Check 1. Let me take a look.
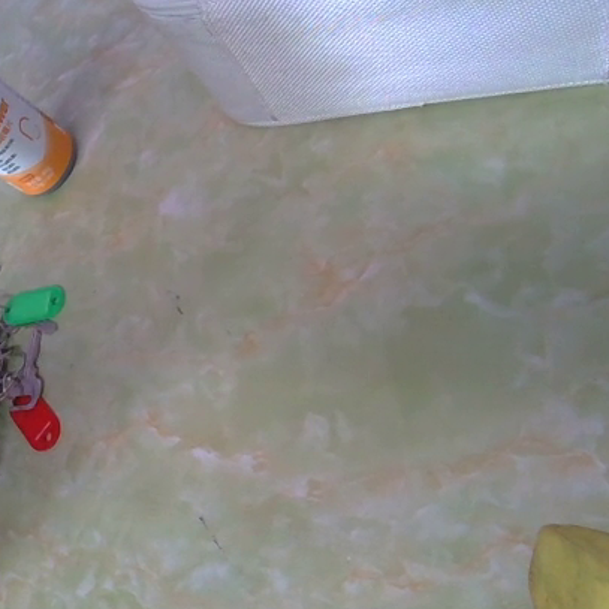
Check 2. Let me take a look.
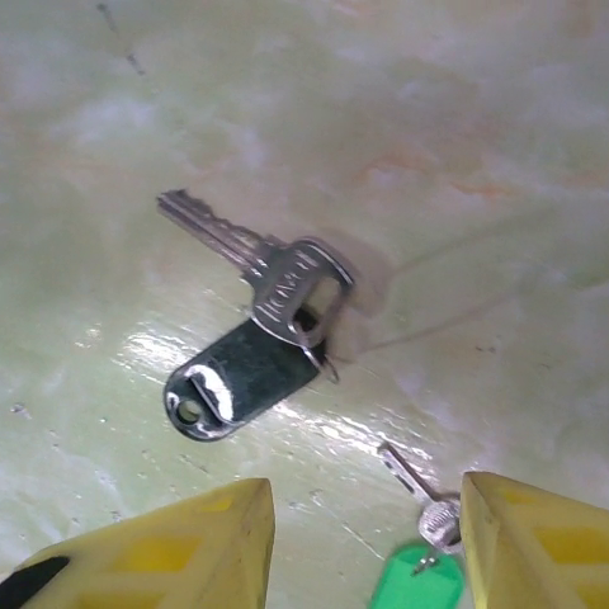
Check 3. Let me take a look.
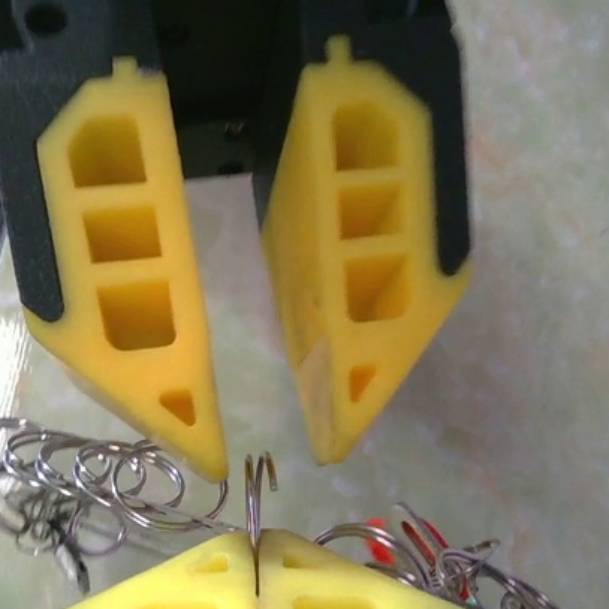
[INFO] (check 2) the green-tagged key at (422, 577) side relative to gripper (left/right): right
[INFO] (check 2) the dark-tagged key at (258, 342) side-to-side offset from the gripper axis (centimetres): left by 2.7
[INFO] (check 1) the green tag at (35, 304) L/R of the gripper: left
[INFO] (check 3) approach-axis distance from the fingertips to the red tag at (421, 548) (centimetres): 13.1
